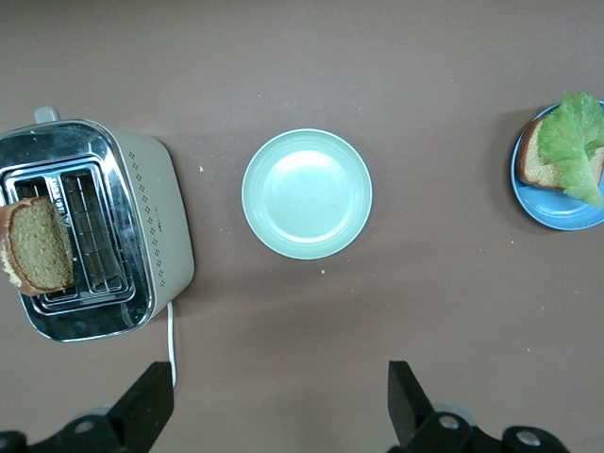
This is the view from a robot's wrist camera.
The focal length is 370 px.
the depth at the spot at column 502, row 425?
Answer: Approx. 64.0 centimeters
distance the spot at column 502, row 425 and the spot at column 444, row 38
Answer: Approx. 65.7 centimeters
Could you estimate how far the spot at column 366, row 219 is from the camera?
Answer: Approx. 56.7 centimeters
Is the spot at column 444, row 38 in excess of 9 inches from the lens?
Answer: Yes
